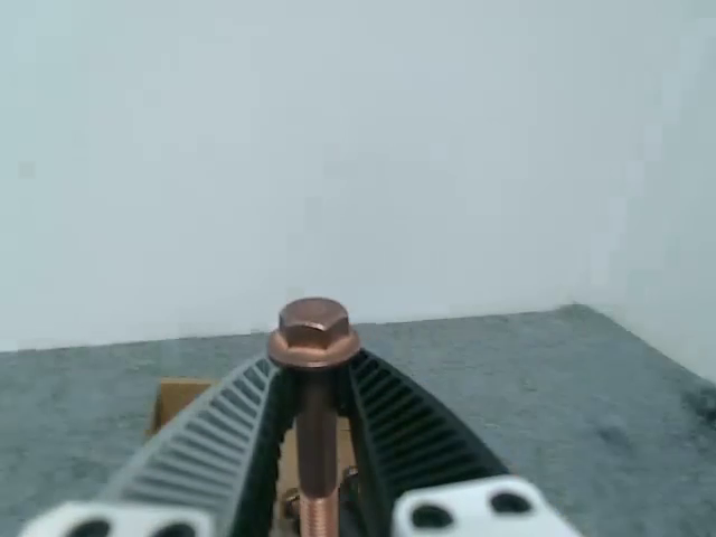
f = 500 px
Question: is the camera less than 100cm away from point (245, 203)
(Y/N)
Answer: Y

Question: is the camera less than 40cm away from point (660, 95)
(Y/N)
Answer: N

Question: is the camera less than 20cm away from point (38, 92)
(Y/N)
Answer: N

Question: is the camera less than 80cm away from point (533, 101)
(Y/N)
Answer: Y

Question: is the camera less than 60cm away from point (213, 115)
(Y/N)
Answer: Y

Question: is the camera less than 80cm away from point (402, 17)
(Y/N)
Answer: Y

